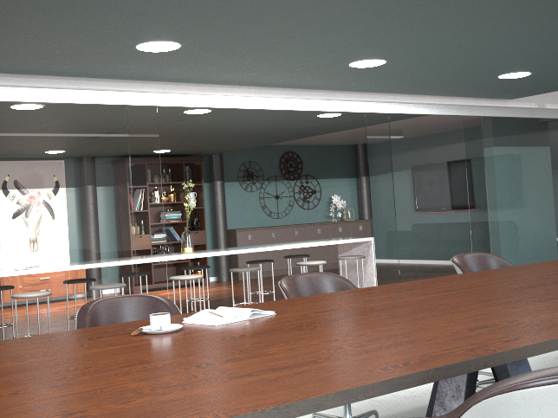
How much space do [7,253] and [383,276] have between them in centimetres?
327

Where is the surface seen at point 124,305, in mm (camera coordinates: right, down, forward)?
(-636, 398, 3148)

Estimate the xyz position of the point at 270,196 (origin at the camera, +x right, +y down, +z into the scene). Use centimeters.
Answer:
(-14, -23, 1327)

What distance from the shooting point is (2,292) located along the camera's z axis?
4.77m

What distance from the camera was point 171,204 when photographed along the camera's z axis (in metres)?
12.0

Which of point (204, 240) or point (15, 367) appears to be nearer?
point (15, 367)

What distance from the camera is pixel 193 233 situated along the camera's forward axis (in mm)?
11749

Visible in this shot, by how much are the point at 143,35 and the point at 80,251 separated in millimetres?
1736

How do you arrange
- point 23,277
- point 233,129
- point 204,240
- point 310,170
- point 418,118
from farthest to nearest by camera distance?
point 310,170 > point 204,240 > point 233,129 > point 418,118 > point 23,277

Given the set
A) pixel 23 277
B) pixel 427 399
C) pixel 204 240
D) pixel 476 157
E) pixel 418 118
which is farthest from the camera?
pixel 204 240

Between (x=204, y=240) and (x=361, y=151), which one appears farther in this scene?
(x=361, y=151)

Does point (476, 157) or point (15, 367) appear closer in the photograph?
point (15, 367)

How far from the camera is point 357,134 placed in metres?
12.4

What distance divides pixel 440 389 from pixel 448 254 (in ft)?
15.0

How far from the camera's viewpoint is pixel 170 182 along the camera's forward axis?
11.7 m

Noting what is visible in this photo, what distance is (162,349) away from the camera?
2141mm

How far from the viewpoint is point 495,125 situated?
7716mm

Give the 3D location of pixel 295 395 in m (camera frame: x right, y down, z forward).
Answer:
(0.03, 0.37, 1.53)

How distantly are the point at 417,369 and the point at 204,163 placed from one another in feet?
36.0

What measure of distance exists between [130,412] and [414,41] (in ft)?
11.9

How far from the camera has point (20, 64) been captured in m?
4.48

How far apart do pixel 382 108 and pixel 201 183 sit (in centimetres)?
553

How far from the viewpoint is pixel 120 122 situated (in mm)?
5293
